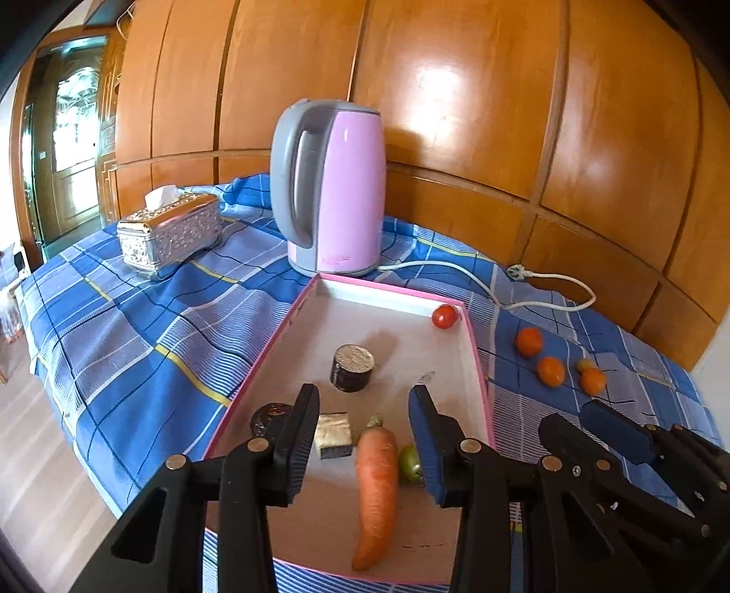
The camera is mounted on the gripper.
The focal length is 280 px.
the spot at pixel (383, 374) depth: 26 cm.
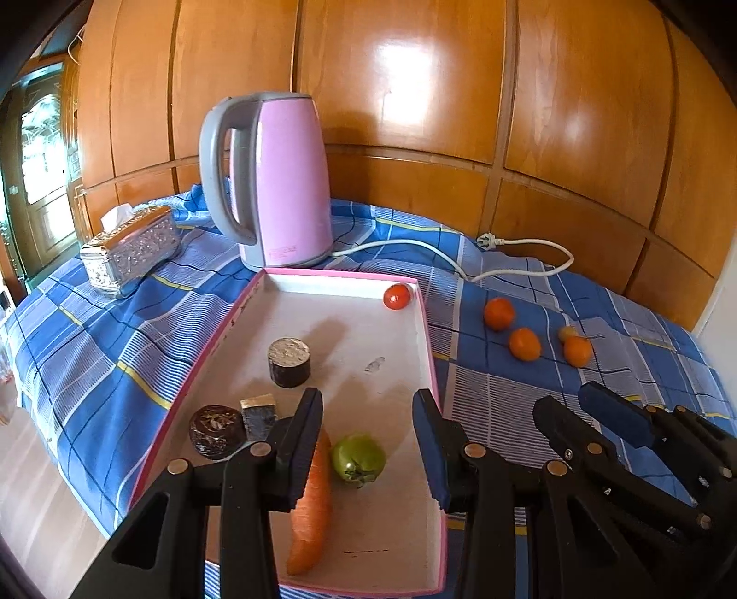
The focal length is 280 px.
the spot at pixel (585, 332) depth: 33 cm.
